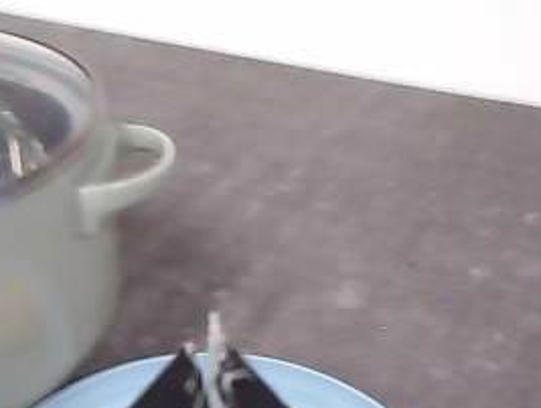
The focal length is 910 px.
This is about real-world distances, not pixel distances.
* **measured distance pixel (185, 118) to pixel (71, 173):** 37.5 cm
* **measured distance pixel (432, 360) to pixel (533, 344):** 6.0 cm
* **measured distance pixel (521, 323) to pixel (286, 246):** 15.1 cm
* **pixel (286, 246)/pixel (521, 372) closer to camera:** pixel (521, 372)
